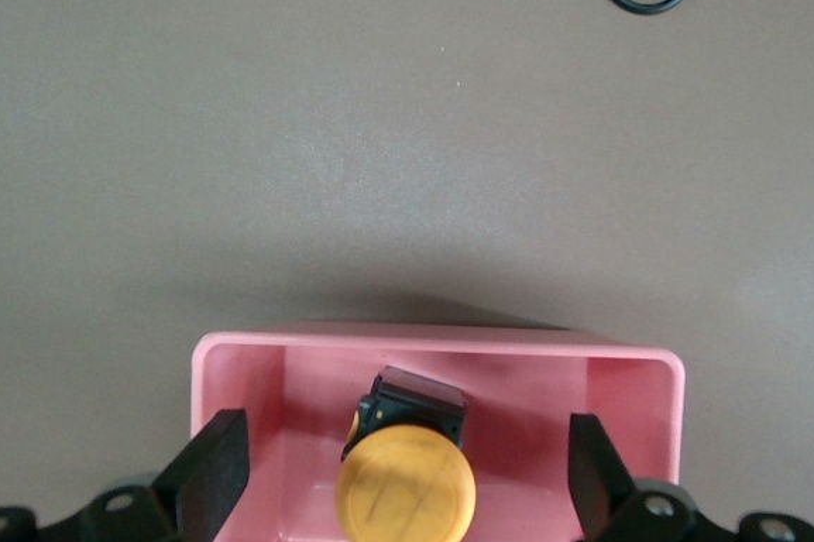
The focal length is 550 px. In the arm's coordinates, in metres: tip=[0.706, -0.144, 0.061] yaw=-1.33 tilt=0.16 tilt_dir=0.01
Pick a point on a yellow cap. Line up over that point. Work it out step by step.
Yellow cap: at (407, 496)
Going straight down, the gripper lands at: (413, 426)
Offset right in the image ≈ -0.002 m
Offset up in the image ≈ -0.013 m
Image right, in the arm's axes = (cos(yaw), sin(yaw)) = (cos(-1.33), sin(-1.33)) = (0.238, -0.971)
Image up, in the arm's axes = (-sin(yaw), cos(yaw)) = (0.971, 0.238)
Move = offset right * image right + offset up * image up = -0.002 * (0.238, -0.971) + (-0.013) * (0.971, 0.238) = (-0.013, -0.001) m
Goal = tip + move = (0.706, -0.144) + (-0.013, -0.001) = (0.693, -0.145) m
Length of the move = sqrt((-0.013)^2 + (-0.001)^2) = 0.013 m
Lined up to begin with (within 0.02 m)? 0.013 < 0.02, so yes
